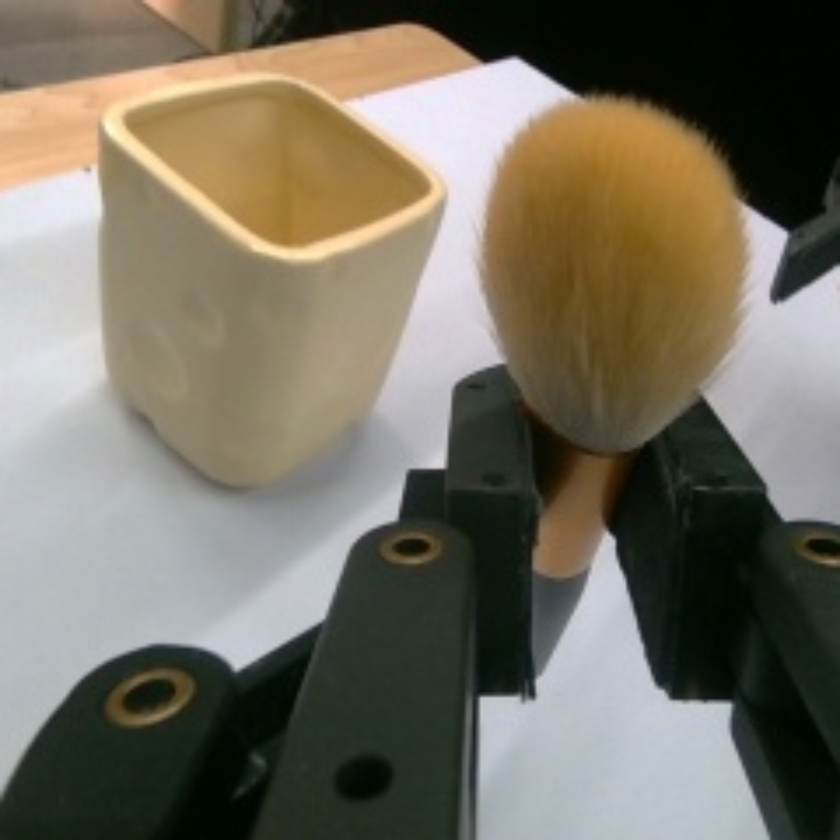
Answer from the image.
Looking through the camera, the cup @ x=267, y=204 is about 0.284m away.
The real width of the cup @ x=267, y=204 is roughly 0.098m.
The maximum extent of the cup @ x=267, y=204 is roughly 0.138m.
